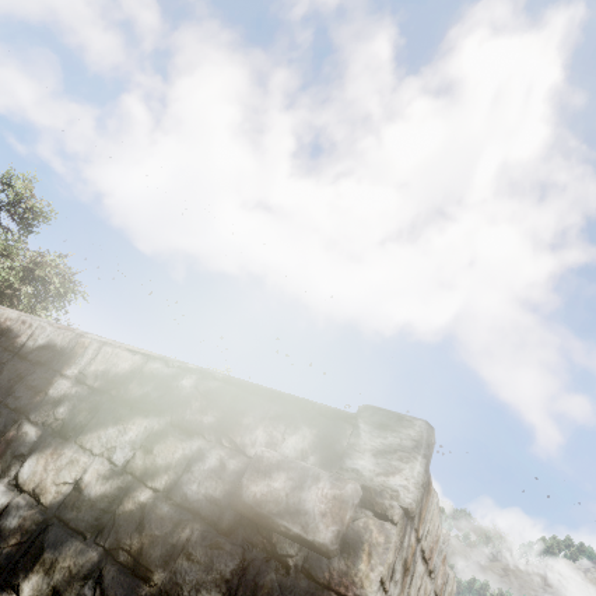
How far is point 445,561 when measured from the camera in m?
4.16

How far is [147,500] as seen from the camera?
280 centimetres

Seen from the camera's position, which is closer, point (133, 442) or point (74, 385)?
point (133, 442)

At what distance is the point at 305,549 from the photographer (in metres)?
2.36

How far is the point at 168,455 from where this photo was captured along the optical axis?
2978 mm

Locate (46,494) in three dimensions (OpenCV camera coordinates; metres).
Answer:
(-1.72, 1.35, 3.04)

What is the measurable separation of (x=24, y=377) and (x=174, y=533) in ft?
7.51

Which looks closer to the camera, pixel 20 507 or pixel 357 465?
pixel 357 465

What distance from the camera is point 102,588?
2.51m

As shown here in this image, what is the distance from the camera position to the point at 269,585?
2289 millimetres

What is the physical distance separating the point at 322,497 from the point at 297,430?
476mm

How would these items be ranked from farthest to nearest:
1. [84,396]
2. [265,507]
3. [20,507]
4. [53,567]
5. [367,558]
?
[84,396], [20,507], [53,567], [265,507], [367,558]

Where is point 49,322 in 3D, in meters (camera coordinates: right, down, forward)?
(-2.53, 0.26, 4.48)

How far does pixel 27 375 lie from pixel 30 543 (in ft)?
5.25

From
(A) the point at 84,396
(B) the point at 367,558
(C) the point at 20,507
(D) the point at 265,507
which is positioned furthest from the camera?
(A) the point at 84,396

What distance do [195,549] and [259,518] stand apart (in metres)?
0.41

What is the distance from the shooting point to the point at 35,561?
273 cm

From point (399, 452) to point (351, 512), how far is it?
416mm

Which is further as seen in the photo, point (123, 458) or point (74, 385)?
point (74, 385)

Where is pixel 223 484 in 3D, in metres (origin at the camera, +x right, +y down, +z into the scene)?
(-0.46, 1.14, 2.73)

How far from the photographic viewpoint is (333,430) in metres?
2.77

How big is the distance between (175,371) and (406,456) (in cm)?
186

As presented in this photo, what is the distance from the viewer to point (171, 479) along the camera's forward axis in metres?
2.85
